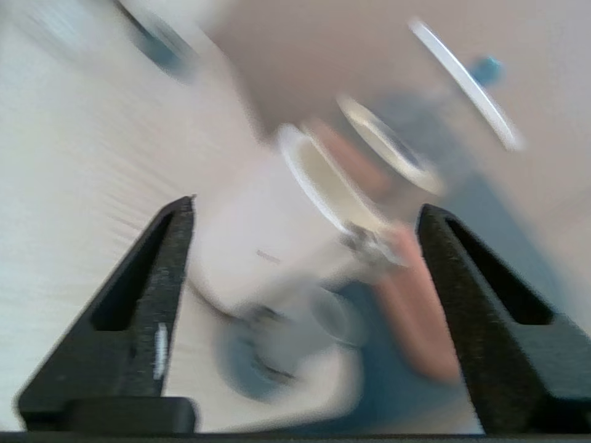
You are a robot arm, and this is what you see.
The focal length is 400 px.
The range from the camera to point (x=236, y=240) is 56 centimeters.
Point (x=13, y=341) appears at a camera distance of 38 centimeters.
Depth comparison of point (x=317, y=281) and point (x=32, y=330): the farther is point (x=317, y=281).
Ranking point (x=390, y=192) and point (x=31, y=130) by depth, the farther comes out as point (x=31, y=130).
